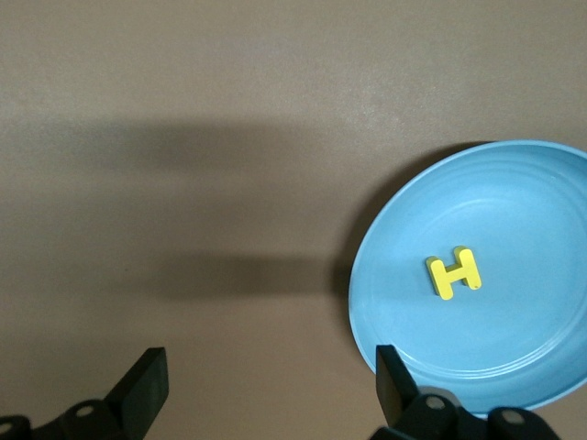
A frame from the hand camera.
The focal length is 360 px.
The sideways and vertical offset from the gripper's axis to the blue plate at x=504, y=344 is 17 centimeters to the right and 4 centimeters down.
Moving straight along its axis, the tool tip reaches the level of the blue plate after 9 centimeters.
